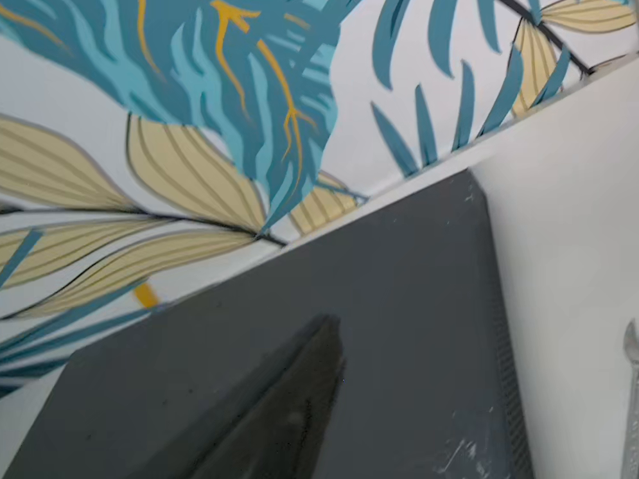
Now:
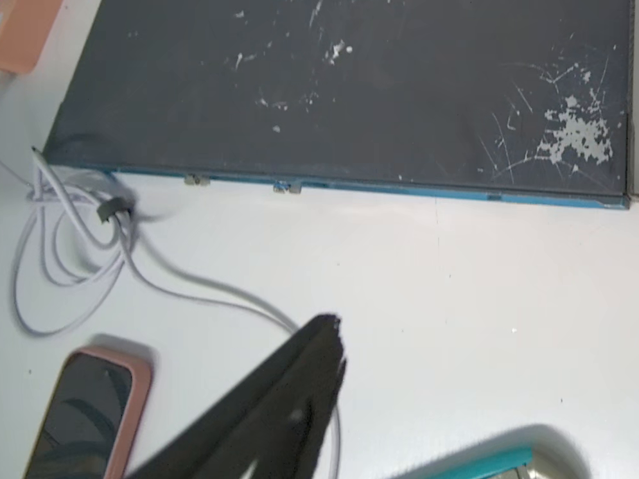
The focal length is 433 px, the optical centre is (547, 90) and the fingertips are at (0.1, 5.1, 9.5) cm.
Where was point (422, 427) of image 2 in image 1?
out of view
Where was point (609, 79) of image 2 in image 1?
[491, 445]
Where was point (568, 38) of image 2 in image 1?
[452, 417]
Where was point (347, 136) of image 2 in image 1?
out of view
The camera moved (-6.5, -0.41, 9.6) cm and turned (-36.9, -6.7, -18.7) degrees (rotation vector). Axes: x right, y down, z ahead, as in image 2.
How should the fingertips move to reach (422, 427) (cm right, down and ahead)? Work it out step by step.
Match in image 1: out of view, so can't triangulate
Depth ≈ 25.5 cm
Right of the camera ≈ -7.4 cm
Down from the camera ≈ 18.6 cm
From the fingertips = (right, down, depth) − fingertips = (-7.4, 18.6, 25.5) − (0.1, 5.1, 9.5) = (-7.5, 13.5, 16.0) cm
Is that point where the fingertips would close? no
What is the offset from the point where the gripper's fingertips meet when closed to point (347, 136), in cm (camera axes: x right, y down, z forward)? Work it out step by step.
Match in image 1: out of view, so can't triangulate
Depth ≈ 27.1 cm
Right of the camera ≈ -12.5 cm
Down from the camera ≈ 2.7 cm
From the fingertips = (right, down, depth) − fingertips = (-12.5, 2.7, 27.1) − (0.1, 5.1, 9.5) = (-12.6, -2.4, 17.6) cm
Is that point where the fingertips would close? no
